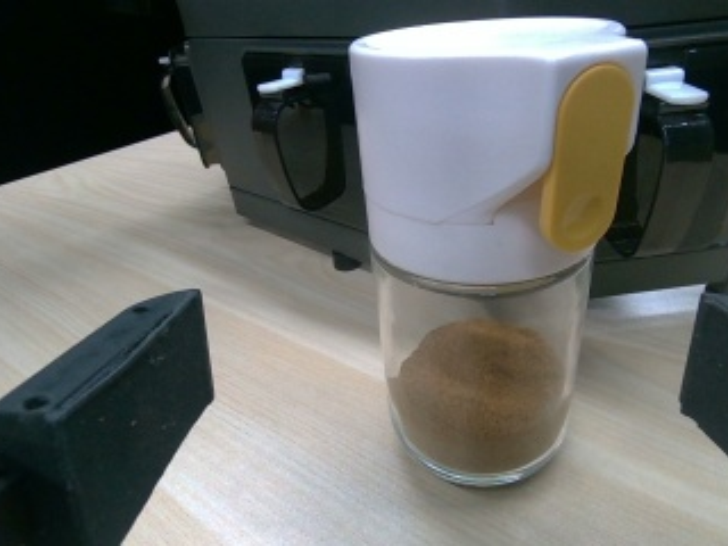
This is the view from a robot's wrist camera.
Which is nearer in depth, the point at (588, 487) or the white-capped shaker at (481, 244)? Answer: the white-capped shaker at (481, 244)
Checking: how far is the point at (267, 321) from my camera right now? Roughly is fine. Write numbers in words. Answer: twenty-five centimetres
Work out which of the point at (296, 408) and the point at (533, 317) is closer to the camera. Answer: the point at (533, 317)
Estimate the distance between the camera and the point at (324, 162). Roughly is fine. Write numbers in words. Answer: twenty-three centimetres
Estimate the camera's range to the point at (715, 462). Roughly is fine. Write numbers in words. Answer: fifteen centimetres
How much distance separates the camera from the point at (23, 235)? Roughly is fine. Write numbers in words. Answer: thirty-seven centimetres
